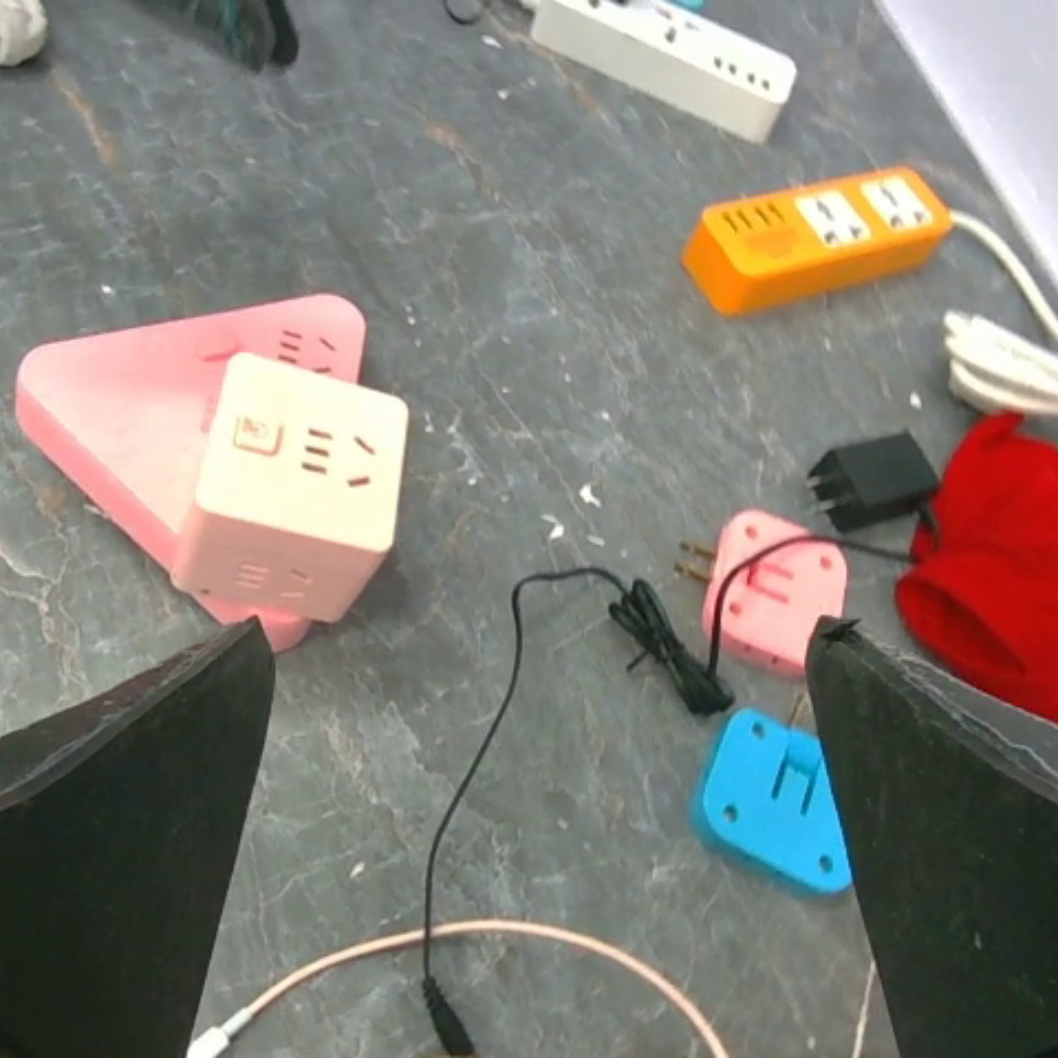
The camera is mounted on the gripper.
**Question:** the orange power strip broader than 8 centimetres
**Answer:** no

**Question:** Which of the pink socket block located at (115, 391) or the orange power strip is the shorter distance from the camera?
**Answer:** the pink socket block

